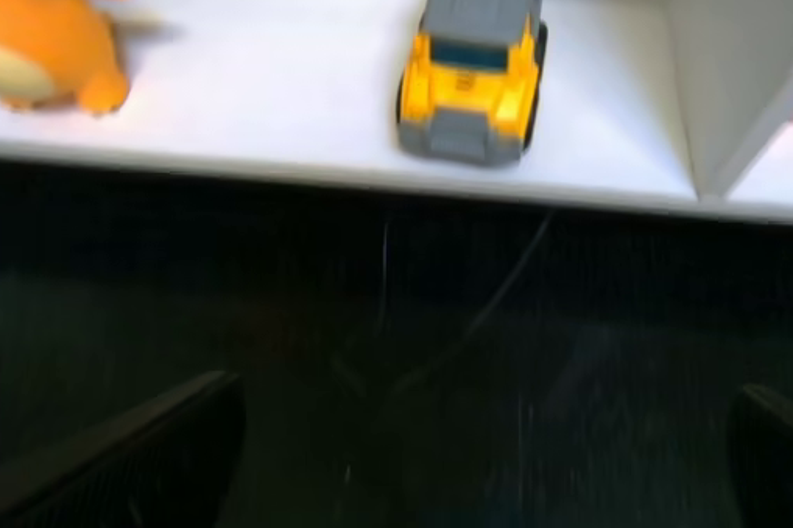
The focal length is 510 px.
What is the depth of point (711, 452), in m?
0.27
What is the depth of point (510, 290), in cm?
31.2
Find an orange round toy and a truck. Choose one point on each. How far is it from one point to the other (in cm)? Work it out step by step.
Orange round toy: at (41, 33), depth ≈ 21.1 cm
Truck: at (466, 98), depth ≈ 20.6 cm
Offset in the image plane ≈ 18.1 cm
Depth offset = 21.1 − 20.6 = 0.5 cm
Distance = √(offset in the image plane² + depth offset²) = √(18.1² + 0.5²) = 18.1 cm
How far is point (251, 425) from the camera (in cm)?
26.9
